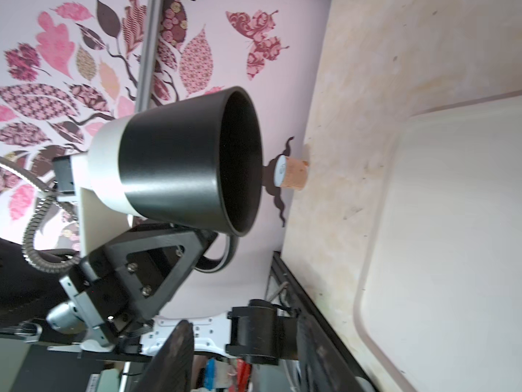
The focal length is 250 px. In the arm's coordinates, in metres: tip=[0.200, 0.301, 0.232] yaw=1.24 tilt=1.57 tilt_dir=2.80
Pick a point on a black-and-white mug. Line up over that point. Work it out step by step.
Black-and-white mug: at (184, 159)
Where the gripper would land: right of the picture
Error right in the picture ≈ 0.033 m (measured parallel to the ground, though from here the point appears left of the landing spot)
Error up in the picture ≈ 0.064 m
Picture right, in the arm's axes = (cos(yaw), sin(yaw)) = (cos(1.24), sin(1.24)) = (0.325, 0.946)
Picture up, in the arm's axes = (-sin(yaw), cos(yaw)) = (-0.946, 0.325)
Move = error right · picture right + error up · picture up = 0.033 · (0.325, 0.946) + 0.064 · (-0.946, 0.325) = (-0.050, 0.052) m
Target = tip + move = (0.200, 0.301) + (-0.050, 0.052) = (0.150, 0.353) m
Distance to move = √((-0.050)² + 0.052²) = 0.072 m
Lined up already (within 0.02 m)? 0.072 ≥ 0.02, so no
